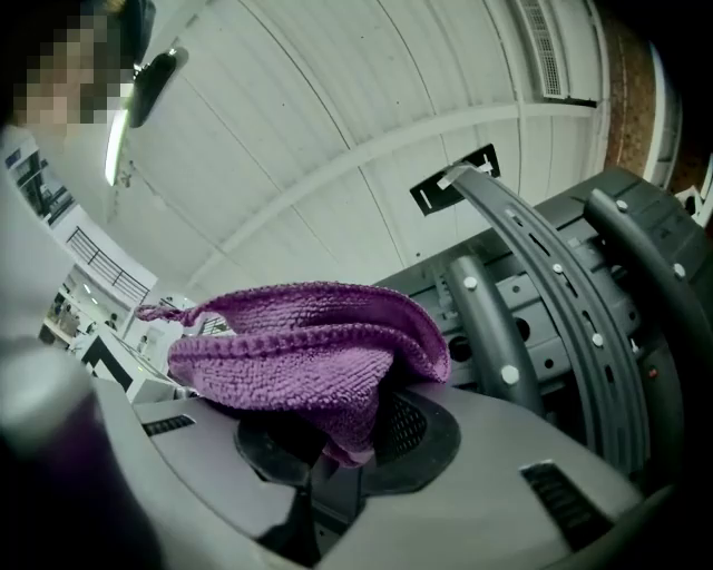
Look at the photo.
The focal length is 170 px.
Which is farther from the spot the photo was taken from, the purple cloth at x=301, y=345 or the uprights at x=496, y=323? The uprights.
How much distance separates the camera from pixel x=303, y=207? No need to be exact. 150 centimetres.
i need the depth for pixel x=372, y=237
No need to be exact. 178 centimetres.
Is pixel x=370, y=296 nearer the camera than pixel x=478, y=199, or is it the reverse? Pixel x=370, y=296.
